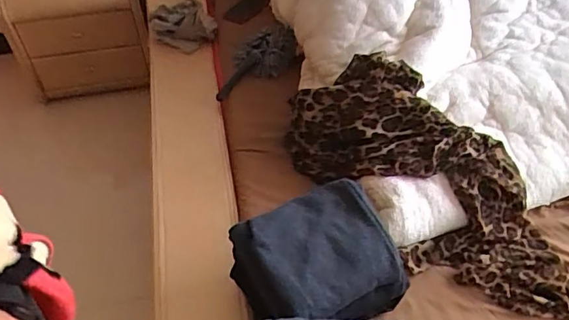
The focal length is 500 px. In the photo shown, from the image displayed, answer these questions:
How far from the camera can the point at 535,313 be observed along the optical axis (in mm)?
944

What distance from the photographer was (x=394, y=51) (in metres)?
1.25

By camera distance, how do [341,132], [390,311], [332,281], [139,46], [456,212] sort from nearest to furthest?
[332,281] → [390,311] → [456,212] → [341,132] → [139,46]

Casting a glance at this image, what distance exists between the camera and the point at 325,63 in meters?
1.28

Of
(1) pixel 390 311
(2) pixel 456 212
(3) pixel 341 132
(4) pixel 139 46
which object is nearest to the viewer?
(1) pixel 390 311

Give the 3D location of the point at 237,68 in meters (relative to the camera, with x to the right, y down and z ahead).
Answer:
(-0.144, -0.283, 1.556)

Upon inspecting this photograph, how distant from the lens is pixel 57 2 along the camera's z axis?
6.073 ft

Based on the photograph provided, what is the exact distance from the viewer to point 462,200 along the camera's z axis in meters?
1.05

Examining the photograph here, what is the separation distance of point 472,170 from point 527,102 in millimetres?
248

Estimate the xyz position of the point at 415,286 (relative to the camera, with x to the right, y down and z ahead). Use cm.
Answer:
(25.9, 25.0, 98.6)

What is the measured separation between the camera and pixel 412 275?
100.8 centimetres

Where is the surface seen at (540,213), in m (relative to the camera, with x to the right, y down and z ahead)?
(0.581, 0.120, 1.129)

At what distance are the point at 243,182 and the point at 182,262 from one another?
0.778ft

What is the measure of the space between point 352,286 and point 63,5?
1577 mm

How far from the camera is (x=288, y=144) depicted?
1273mm

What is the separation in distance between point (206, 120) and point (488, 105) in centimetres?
73.6

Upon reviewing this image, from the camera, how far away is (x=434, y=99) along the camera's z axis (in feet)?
3.89

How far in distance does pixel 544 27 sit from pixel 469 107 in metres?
0.36

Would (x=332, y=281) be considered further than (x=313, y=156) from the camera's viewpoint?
No

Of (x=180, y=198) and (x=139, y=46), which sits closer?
(x=180, y=198)

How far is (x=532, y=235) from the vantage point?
3.487 ft

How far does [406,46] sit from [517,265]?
22.37 inches

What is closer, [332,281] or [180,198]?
[332,281]
